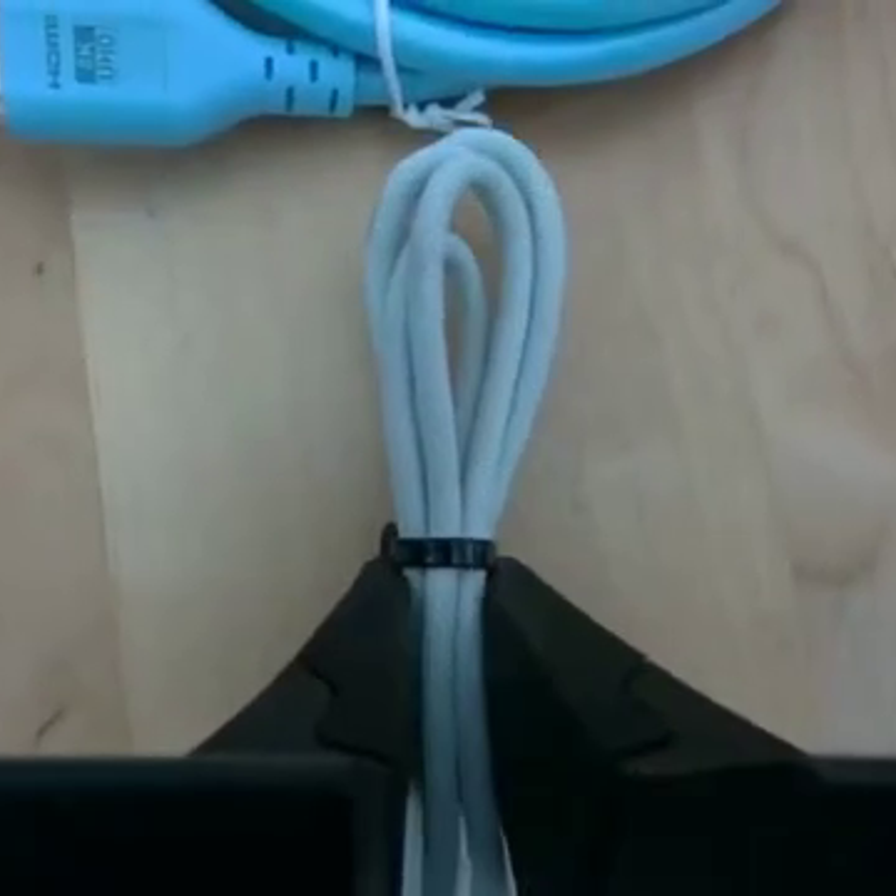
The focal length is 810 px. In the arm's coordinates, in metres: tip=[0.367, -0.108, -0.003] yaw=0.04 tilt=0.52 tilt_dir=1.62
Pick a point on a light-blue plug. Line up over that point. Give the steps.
Light-blue plug: at (93, 63)
Spot straight below the gripper: (434, 588)
Offset right in the picture ≈ -0.044 m
Offset up in the picture ≈ 0.066 m
Picture right, in the arm's axes = (cos(yaw), sin(yaw)) = (cos(0.04), sin(0.04)) = (0.999, 0.040)
Picture up, in the arm's axes = (-sin(yaw), cos(yaw)) = (-0.040, 0.999)
Move = offset right × picture right + offset up × picture up = -0.044 × (0.999, 0.040) + 0.066 × (-0.040, 0.999) = (-0.047, 0.064) m
Goal = tip + move = (0.367, -0.108) + (-0.047, 0.064) = (0.320, -0.044) m
Length of the move = √((-0.047)² + 0.064²) = 0.079 m
Lined up to begin with (within 0.02 m)? 0.079 ≥ 0.02, so no
